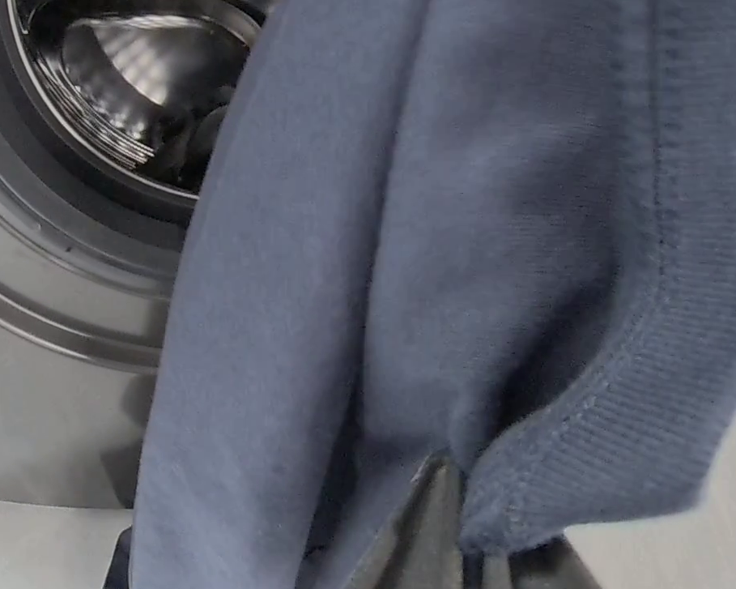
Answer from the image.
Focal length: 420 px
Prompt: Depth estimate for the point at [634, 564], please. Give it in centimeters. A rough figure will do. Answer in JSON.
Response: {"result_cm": 49}

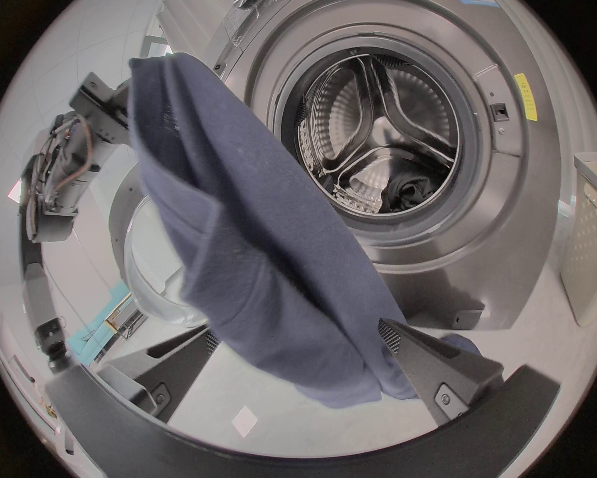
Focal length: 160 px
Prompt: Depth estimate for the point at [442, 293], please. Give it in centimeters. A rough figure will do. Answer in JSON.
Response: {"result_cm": 24}

